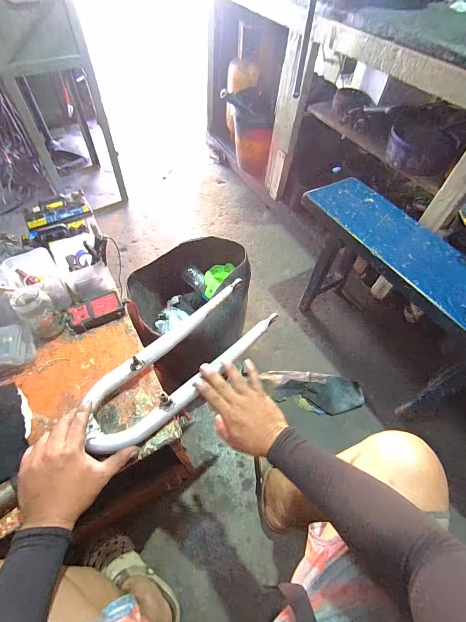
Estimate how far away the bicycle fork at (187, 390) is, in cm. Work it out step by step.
Edge pixels: (94, 455), (273, 313)
Physical span ≈ 42.6 cm
Span in pixels = √((273 − 94)² + (455 − 313)²) = 228 px
Focal length ≈ 300 px
Depth = focal length × physical span / span in pixels = 300 × 42.6 / 228 = 56.1 cm
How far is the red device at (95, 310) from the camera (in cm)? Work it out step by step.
Edge pixels: (68, 324), (122, 303)
Physical span ≈ 12.4 cm
Span in pixels = √((122 − 68)² + (324 − 303)²) = 58 px
Depth = focal length × physical span / span in pixels = 300 × 12.4 / 58 = 64.1 cm
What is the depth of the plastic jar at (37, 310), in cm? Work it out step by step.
Edge pixels: (19, 289), (58, 336)
Physical span ≈ 12.0 cm
Span in pixels = √((58 − 19)² + (336 − 289)²) = 61 px
Depth = focal length × physical span / span in pixels = 300 × 12.0 / 61 = 59.0 cm
